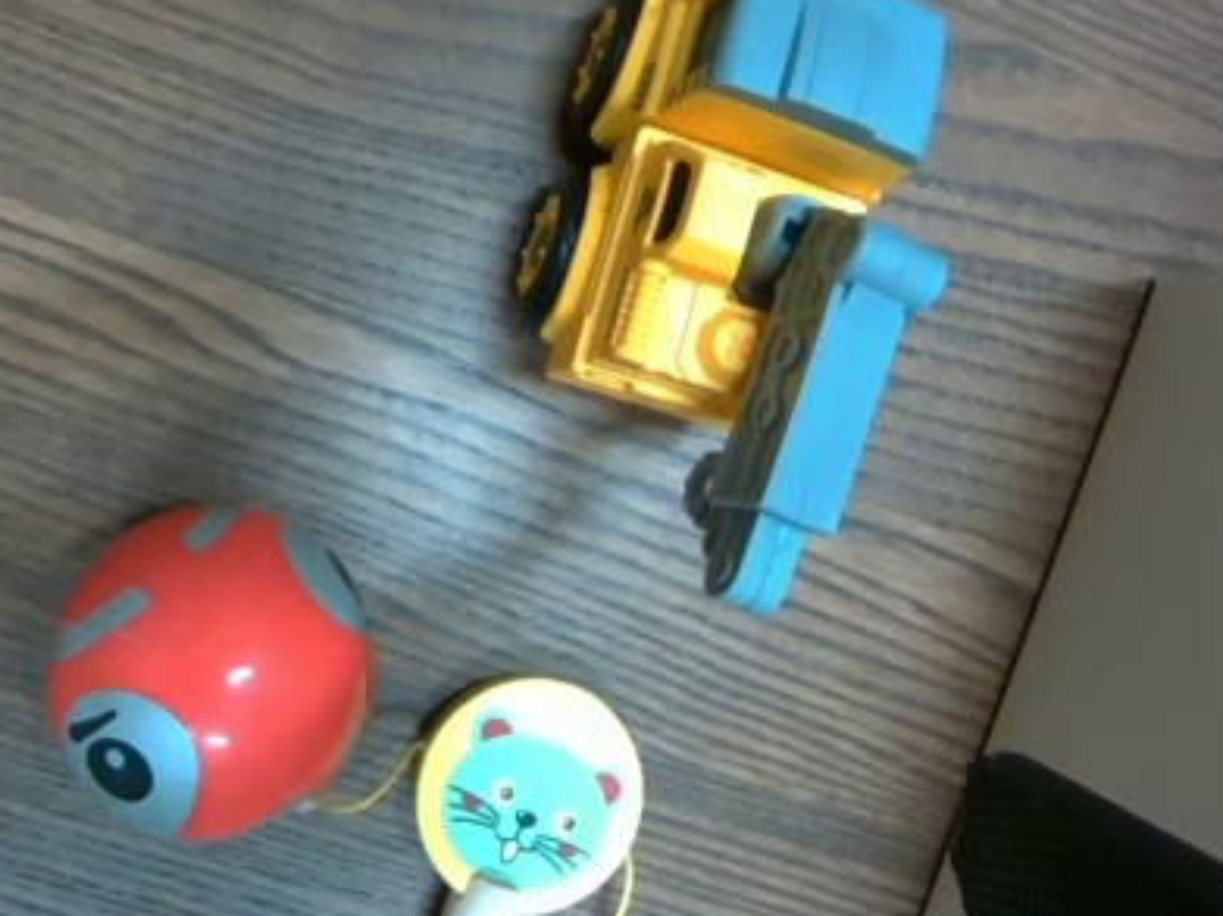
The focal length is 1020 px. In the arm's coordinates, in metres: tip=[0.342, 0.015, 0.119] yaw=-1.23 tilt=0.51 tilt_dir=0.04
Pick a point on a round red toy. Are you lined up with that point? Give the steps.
Round red toy: at (211, 645)
Going straight down, the gripper lands at: (368, 597)
Error right in the picture ~ -0.029 m
Error up in the picture ~ 0.000 m
Picture right, in the arm's axes = (cos(yaw), sin(yaw)) = (cos(-1.23), sin(-1.23)) = (0.334, -0.942)
Picture up, in the arm's axes = (-sin(yaw), cos(yaw)) = (0.942, 0.334)
Move = error right * picture right + error up * picture up = -0.029 * (0.334, -0.942) + 0.000 * (0.942, 0.334) = (-0.010, 0.027) m
Target = tip + move = (0.342, 0.015) + (-0.010, 0.027) = (0.332, 0.042) m
Distance to move = sqrt((-0.010)**2 + 0.027**2) = 0.029 m
Lined up (within 0.02 m)? 0.029 >= 0.02, so no
